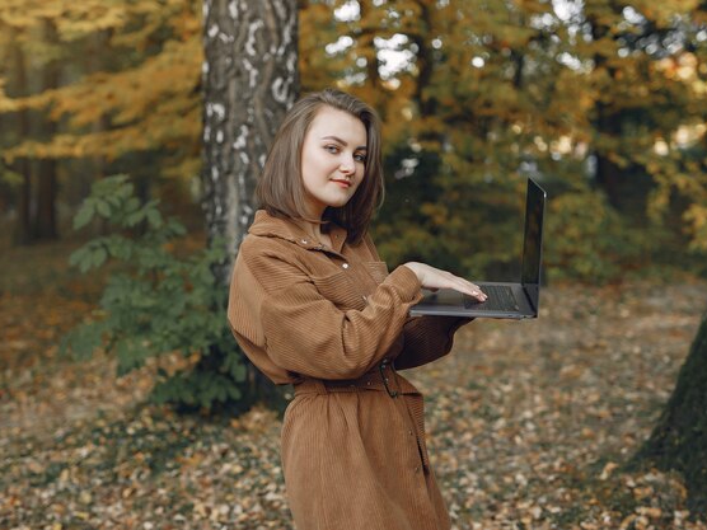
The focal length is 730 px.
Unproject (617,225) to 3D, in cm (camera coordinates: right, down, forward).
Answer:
(381, -57, 1056)

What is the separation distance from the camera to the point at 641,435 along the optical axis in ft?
15.0

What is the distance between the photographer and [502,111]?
8.85 m

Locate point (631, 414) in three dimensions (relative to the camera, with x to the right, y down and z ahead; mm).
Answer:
(1907, 1030, 5013)

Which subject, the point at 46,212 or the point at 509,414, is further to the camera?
the point at 46,212

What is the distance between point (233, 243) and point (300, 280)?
3.23m

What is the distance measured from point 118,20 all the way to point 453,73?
13.0 feet

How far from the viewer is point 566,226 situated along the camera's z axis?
9.96 meters

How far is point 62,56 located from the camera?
12.2 m

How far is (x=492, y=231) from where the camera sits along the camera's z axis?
1022 cm

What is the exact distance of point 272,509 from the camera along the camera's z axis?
13.6 feet

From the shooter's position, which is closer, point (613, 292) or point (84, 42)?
point (613, 292)

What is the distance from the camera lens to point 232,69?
4.73 meters

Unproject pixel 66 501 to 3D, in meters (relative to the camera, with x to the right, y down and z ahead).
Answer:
(-1.68, 1.39, 4.26)

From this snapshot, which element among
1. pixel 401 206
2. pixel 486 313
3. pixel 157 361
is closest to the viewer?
pixel 486 313

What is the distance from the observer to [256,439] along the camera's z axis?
4.93m

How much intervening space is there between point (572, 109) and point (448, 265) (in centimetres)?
246

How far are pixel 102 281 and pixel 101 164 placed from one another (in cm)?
226

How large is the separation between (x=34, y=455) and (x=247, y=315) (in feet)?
12.4

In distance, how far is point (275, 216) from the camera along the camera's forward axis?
6.53 feet

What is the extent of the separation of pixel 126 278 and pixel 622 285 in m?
7.68

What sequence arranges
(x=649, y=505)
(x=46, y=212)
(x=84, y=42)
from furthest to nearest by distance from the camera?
(x=46, y=212)
(x=84, y=42)
(x=649, y=505)
